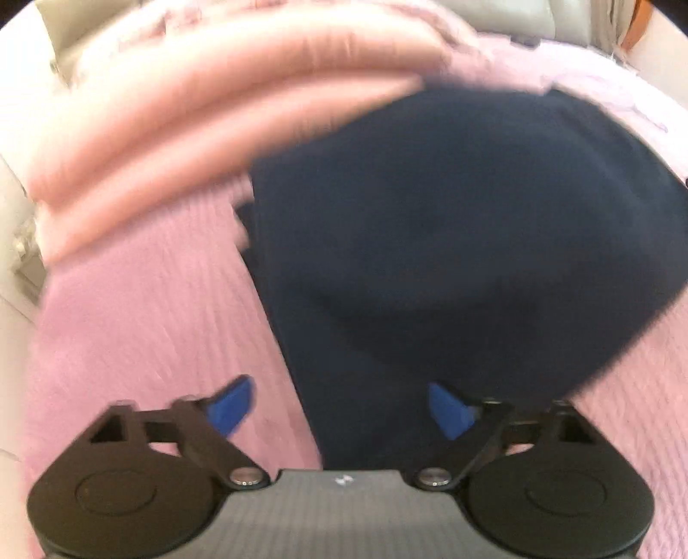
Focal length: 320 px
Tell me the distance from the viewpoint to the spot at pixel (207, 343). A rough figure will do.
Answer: Looks like 22 centimetres.
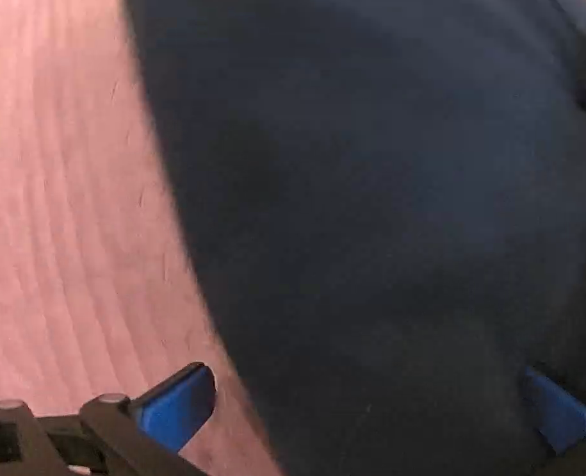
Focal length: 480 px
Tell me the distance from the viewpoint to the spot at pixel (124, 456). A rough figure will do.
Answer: Looks like 8 centimetres.
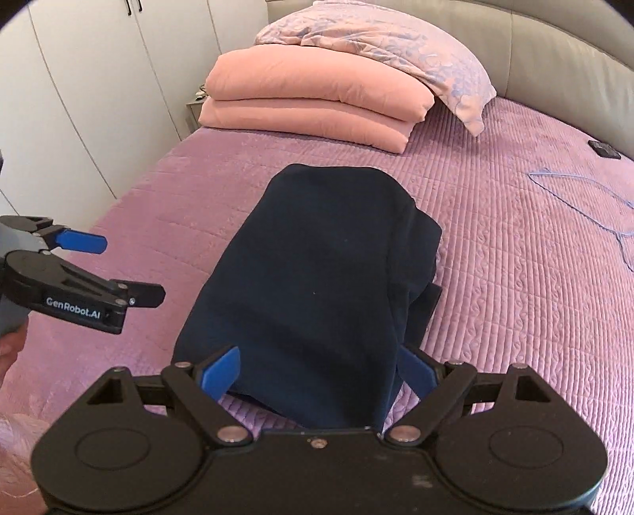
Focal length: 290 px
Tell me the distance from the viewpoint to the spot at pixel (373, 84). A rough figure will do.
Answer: Looks like 52 centimetres.
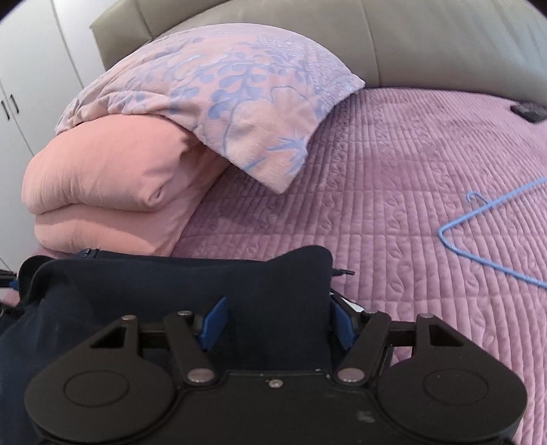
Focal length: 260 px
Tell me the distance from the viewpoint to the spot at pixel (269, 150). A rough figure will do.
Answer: Looks like 22 centimetres.
